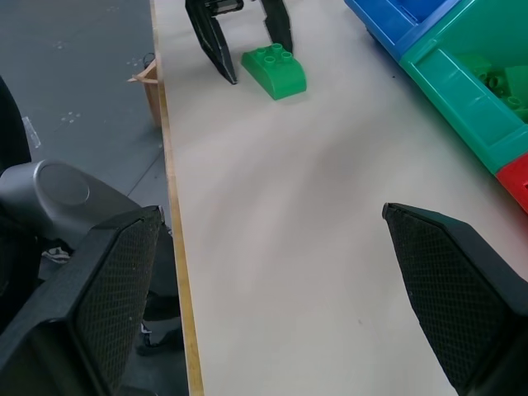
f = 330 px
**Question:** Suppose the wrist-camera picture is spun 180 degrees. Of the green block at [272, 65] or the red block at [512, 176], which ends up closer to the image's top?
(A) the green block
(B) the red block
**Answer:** B

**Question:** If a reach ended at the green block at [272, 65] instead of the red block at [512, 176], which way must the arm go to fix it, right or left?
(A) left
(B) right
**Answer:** B

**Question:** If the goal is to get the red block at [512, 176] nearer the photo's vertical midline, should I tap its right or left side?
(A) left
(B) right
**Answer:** B

